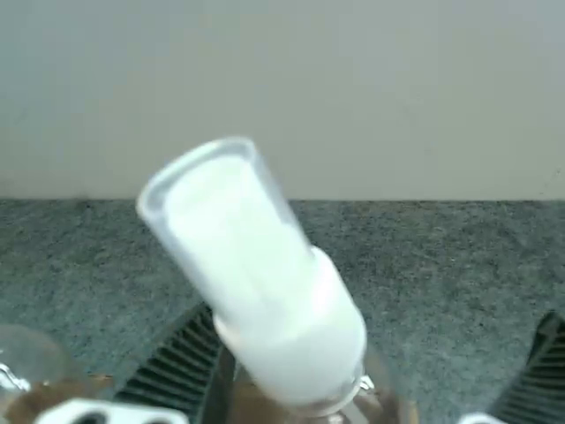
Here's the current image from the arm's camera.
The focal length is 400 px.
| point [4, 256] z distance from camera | 11.2 in |
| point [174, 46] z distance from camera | 9.7 in |
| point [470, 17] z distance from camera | 8.3 in |
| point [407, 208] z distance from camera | 10.9 in |
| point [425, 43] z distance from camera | 8.7 in |
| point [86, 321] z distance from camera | 9.0 in |
